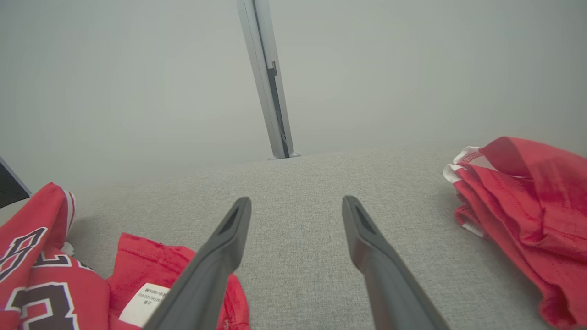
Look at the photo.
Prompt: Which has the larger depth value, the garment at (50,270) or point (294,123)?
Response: In this photo, of the garment at (50,270) and point (294,123), the more distant one is point (294,123).

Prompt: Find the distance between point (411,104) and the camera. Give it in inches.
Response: In this image, the depth of point (411,104) is roughly 24.5 in.

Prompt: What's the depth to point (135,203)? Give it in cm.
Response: Looking through the camera, point (135,203) is about 34.3 cm away.

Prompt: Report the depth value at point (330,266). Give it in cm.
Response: Relative to the camera, point (330,266) sits at a depth of 19.2 cm.

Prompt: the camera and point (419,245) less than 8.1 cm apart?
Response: no

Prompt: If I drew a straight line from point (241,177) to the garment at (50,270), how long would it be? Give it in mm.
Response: The distance from point (241,177) to the garment at (50,270) is 237 mm.

